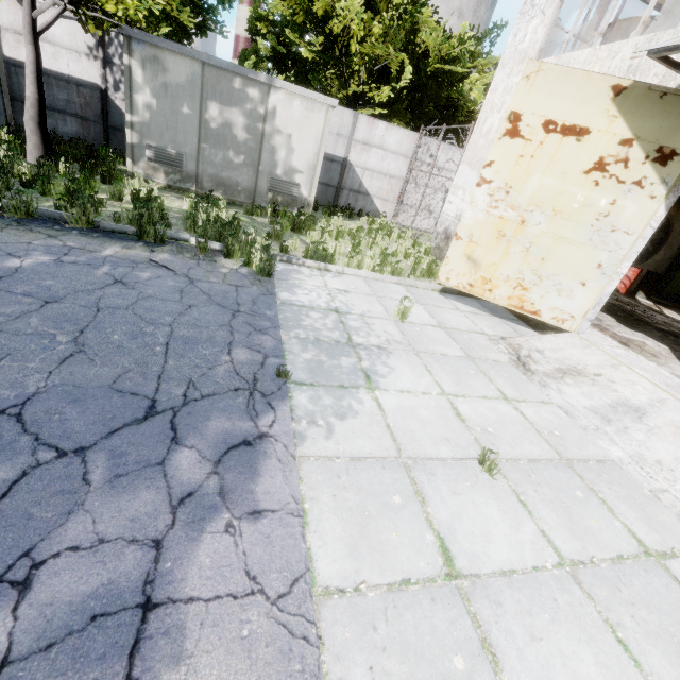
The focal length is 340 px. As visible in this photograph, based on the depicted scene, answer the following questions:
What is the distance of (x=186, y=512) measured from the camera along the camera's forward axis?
7.22ft

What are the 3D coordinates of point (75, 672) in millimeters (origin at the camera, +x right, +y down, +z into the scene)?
(-1160, 1459, 1494)

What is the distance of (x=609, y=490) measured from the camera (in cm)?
350

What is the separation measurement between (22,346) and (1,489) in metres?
1.58

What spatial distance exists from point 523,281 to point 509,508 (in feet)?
16.3

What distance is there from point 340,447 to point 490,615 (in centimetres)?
151

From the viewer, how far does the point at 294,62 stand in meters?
14.4

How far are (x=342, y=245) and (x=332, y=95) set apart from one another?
9394mm

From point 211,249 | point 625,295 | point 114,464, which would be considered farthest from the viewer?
point 625,295

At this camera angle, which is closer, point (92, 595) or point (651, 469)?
point (92, 595)

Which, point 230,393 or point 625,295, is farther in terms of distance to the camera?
point 625,295

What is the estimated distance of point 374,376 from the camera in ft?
13.7

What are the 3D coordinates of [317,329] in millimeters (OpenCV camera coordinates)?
(-326, -144, 4852)

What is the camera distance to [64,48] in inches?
427

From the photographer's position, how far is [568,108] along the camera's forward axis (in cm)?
548

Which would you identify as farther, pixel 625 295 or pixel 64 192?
pixel 625 295

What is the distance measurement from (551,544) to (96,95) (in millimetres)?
16675

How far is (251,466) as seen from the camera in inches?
103

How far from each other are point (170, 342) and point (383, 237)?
9.11 m

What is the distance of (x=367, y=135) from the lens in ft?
45.6

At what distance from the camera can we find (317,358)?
4.20 m

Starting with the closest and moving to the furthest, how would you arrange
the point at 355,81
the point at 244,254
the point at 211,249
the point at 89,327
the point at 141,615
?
the point at 141,615, the point at 89,327, the point at 244,254, the point at 211,249, the point at 355,81

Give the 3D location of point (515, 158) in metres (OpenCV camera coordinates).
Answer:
(3.09, -3.18, 5.98)
